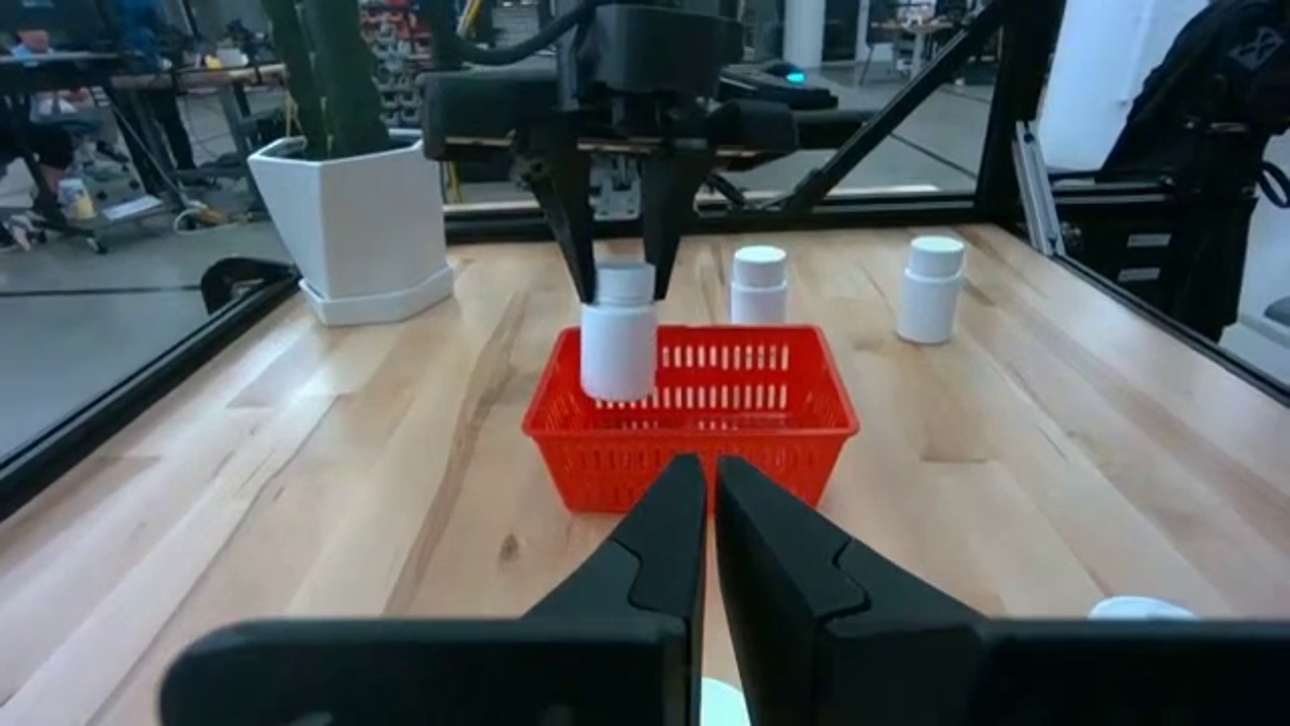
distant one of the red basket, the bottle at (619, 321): red basket
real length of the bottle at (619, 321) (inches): 3
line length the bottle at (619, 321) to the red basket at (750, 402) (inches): 5
